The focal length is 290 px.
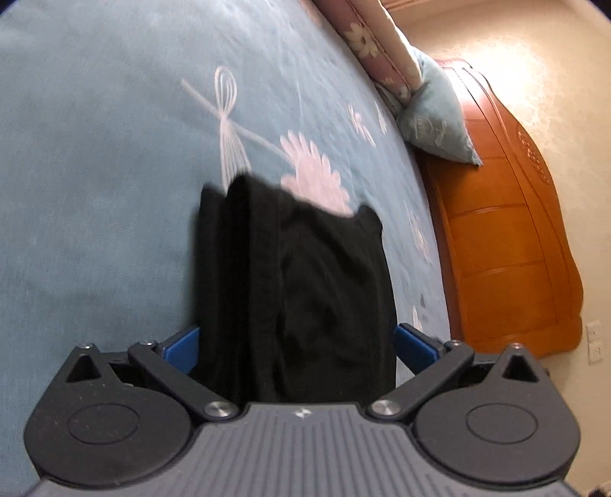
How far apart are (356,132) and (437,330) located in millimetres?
566

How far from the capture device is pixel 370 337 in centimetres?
28.2

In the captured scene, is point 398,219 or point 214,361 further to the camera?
point 398,219

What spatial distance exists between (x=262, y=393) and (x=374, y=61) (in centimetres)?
109.5

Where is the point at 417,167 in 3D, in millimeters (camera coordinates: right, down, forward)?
(510, -406, 1148)

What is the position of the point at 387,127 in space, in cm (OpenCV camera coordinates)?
(26.5, -41.0, 79.7)

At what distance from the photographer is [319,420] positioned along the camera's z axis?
0.06 metres

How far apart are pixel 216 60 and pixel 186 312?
0.21 metres

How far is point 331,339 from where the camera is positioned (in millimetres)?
221

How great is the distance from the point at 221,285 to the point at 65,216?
8.8cm

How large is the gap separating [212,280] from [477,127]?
1521 mm

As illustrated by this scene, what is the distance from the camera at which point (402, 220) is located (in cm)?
61.9

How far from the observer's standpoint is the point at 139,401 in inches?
2.26

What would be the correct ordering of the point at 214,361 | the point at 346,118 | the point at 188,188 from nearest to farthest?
the point at 214,361 < the point at 188,188 < the point at 346,118

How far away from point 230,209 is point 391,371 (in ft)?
0.95

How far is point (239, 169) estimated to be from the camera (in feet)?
0.66

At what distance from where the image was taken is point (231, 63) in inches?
8.46

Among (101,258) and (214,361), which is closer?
(101,258)

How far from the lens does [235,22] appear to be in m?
0.24

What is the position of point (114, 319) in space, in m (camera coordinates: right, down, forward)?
(-0.085, 0.027, 0.106)

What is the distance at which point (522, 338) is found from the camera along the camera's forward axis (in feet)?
2.55

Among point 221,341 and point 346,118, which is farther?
point 346,118

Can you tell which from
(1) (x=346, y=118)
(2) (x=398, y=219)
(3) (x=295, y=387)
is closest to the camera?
(3) (x=295, y=387)
